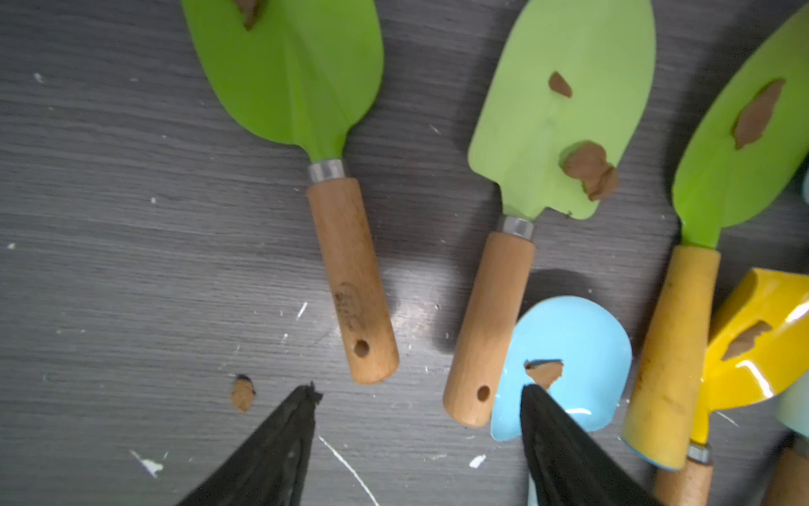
Taking max over x of the image's centre point and the light-blue scoop at <569, 331>, which would be picked, the object or the centre?
Answer:
the object
Which of the light-blue scoop at <569, 331> or the bright green hand trowel at <293, 72> would a wiper moving downward from the image's top border reach sooner?
Answer:
the bright green hand trowel
Judging by the camera image, is 'the gripper is not to the right of the light-blue scoop at <569, 331>' false or true?
Answer:
true
